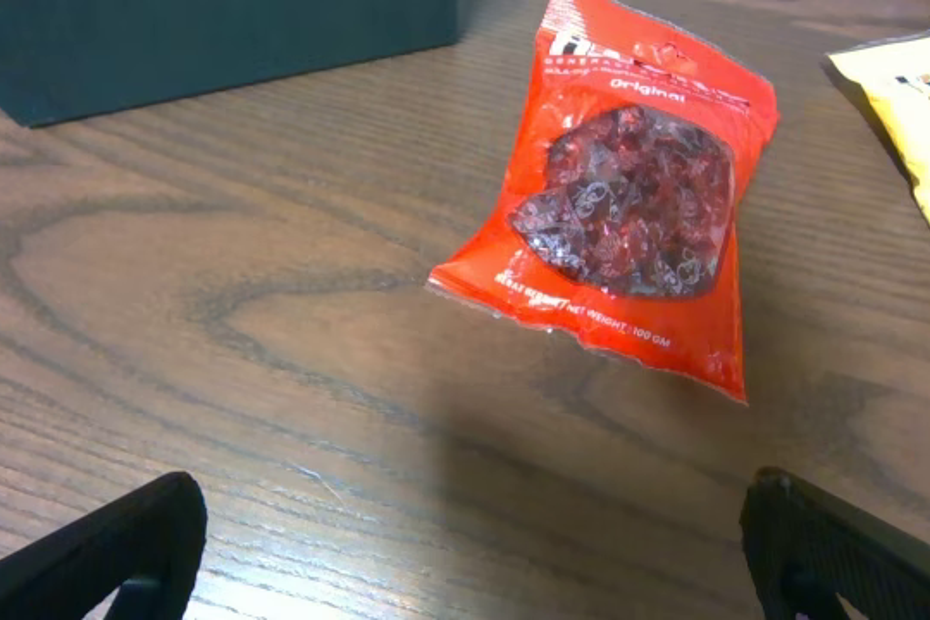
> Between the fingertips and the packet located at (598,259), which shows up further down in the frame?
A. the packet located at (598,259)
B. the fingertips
B
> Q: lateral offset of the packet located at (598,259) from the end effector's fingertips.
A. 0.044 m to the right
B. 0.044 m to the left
A
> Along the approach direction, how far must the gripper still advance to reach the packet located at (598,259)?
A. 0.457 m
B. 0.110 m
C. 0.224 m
B
